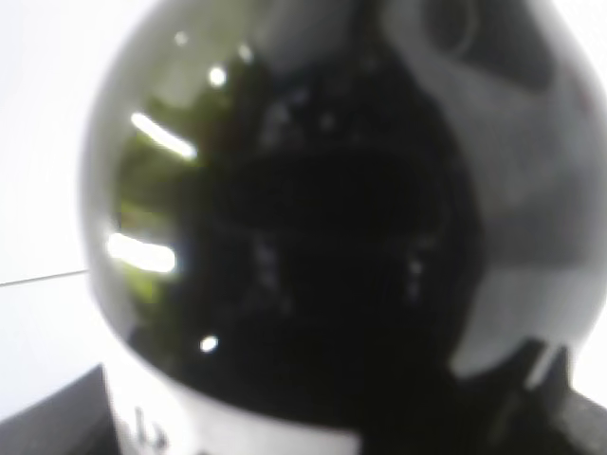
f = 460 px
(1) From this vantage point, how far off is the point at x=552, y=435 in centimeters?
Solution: It's 6.7 cm away.
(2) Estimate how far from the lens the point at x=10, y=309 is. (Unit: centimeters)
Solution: Roughly 33.9 cm.
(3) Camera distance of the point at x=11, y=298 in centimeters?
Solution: 33.8 cm, roughly.
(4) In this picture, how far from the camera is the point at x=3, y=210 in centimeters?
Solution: The camera is 33.5 cm from the point at x=3, y=210.
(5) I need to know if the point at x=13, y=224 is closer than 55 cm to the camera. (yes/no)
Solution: yes
